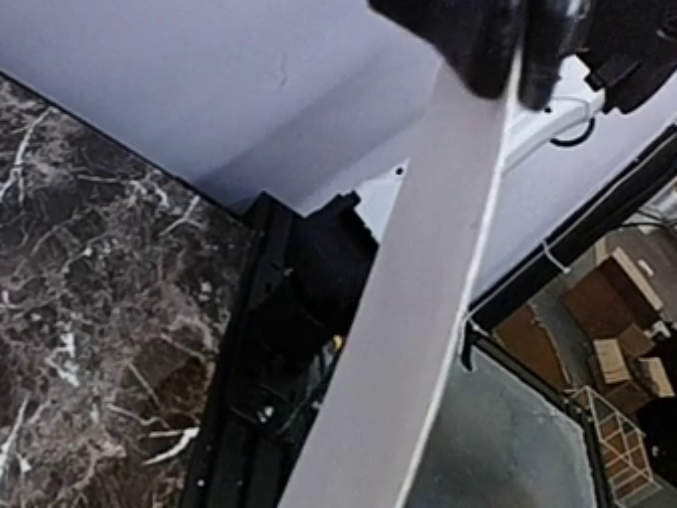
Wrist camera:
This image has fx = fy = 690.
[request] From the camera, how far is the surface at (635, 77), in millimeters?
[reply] 438 mm
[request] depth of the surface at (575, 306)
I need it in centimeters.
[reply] 361.9 cm
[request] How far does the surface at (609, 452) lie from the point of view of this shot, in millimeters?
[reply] 2684 mm
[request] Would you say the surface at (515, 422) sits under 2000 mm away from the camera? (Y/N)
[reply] Y
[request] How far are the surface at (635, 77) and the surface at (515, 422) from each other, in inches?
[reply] 18.3 in
